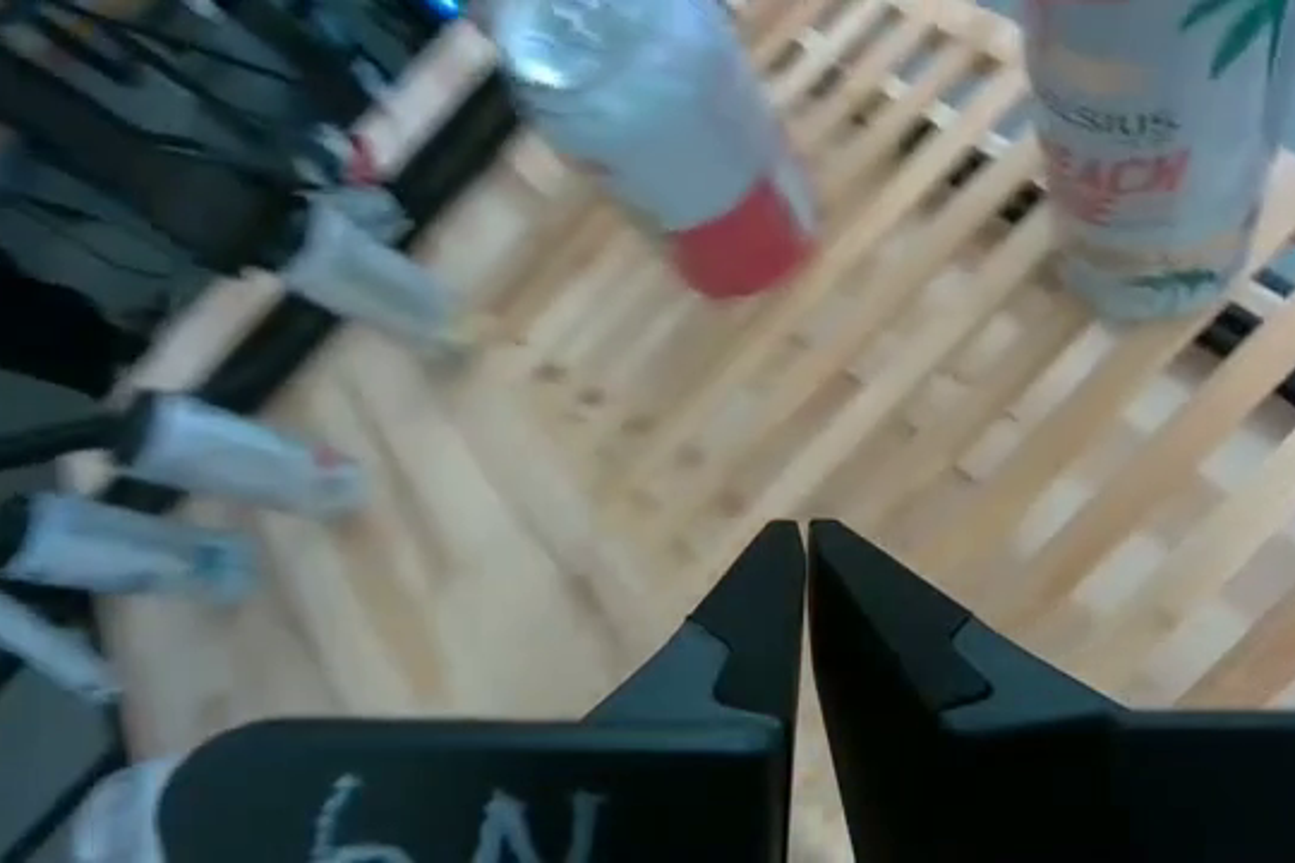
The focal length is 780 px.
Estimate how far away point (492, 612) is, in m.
0.52
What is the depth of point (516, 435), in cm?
55.9
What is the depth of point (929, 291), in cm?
28.6
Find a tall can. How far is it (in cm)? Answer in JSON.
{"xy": [641, 97], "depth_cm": 21.0}
